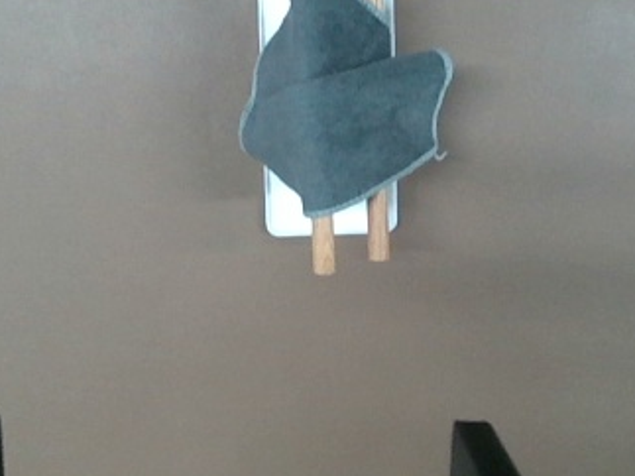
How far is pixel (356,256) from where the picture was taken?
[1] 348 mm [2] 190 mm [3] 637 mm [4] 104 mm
3
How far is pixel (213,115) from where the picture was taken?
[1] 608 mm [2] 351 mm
1
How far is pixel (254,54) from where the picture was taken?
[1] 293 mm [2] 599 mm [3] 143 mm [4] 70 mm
2
